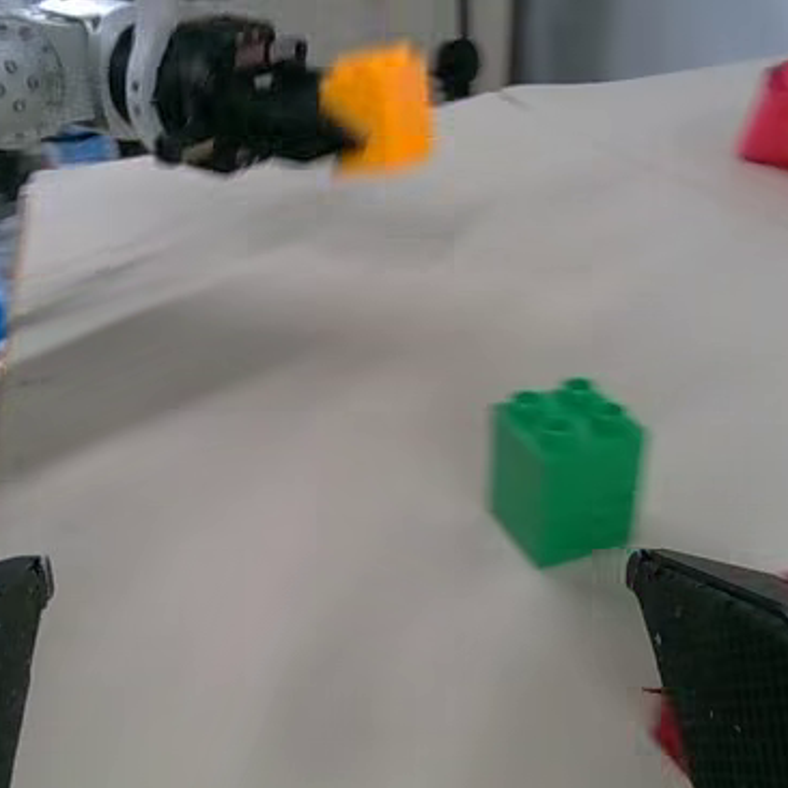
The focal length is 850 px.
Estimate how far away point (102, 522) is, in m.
0.284
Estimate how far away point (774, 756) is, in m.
0.074
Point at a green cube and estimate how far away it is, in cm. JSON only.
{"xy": [567, 448], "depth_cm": 22.4}
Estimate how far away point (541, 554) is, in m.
0.239
